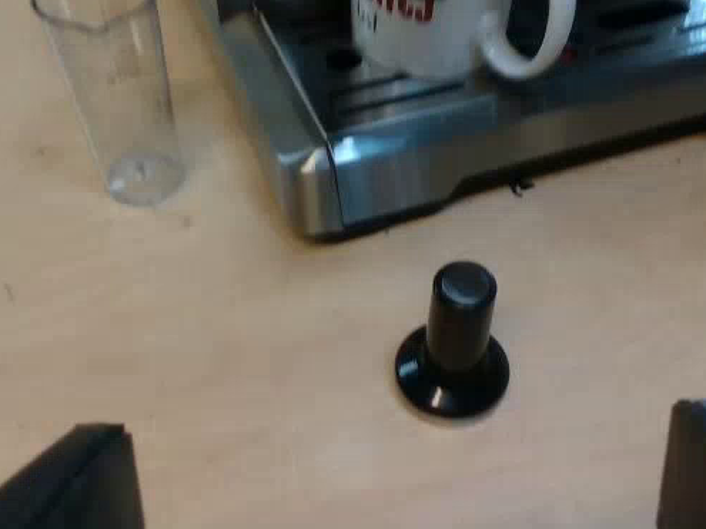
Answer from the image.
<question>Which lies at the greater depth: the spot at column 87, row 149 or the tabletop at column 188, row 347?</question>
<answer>The spot at column 87, row 149.</answer>
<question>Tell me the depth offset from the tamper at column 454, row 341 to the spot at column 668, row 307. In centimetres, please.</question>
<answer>7.0 cm.</answer>
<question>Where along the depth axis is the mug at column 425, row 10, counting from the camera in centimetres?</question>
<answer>39.7 cm.</answer>
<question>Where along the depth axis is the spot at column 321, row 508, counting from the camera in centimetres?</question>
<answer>33.9 cm.</answer>
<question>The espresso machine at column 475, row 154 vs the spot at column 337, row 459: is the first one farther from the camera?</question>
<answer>Yep.</answer>
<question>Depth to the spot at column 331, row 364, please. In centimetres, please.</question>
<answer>38.4 cm.</answer>
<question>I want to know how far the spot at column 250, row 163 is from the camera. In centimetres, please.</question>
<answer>46.9 cm.</answer>
